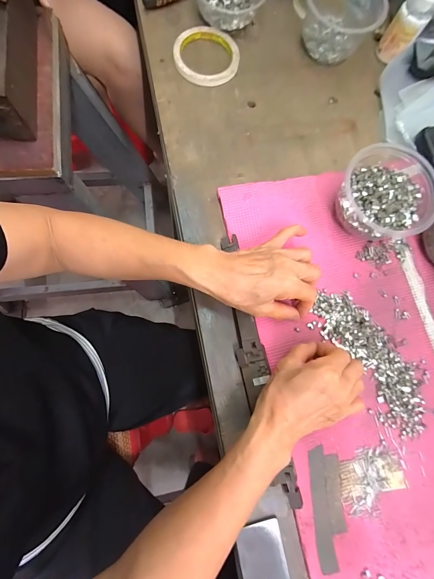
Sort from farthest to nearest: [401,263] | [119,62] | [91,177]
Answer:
[91,177]
[119,62]
[401,263]

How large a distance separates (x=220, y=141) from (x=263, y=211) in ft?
0.403

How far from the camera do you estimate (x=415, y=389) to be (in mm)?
343

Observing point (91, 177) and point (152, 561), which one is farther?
point (91, 177)

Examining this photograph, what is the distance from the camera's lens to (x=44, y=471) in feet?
0.886

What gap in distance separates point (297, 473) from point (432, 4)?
62.6 cm

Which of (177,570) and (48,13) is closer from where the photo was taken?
(177,570)

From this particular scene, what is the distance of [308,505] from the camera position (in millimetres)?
306

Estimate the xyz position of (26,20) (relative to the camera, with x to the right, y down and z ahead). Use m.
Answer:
(-0.288, -0.406, 0.419)

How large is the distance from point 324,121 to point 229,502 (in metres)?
0.507

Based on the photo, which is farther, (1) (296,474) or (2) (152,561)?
(1) (296,474)

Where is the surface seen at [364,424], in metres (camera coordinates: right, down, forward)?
(0.174, 0.160, 0.331)

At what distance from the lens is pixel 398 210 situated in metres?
0.346

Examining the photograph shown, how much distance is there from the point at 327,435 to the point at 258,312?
0.168 m

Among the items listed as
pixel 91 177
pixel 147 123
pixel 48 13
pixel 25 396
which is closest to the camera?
pixel 25 396

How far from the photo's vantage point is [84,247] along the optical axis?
1.000 ft

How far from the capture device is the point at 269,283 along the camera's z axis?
0.282 metres

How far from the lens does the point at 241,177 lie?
0.395 m

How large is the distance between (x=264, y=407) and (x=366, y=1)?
64.1 centimetres

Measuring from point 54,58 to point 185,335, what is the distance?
1.695ft

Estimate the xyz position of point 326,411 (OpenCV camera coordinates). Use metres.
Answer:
(0.103, 0.115, 0.264)

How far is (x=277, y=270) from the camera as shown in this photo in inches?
11.27

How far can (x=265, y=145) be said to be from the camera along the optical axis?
41.4 cm
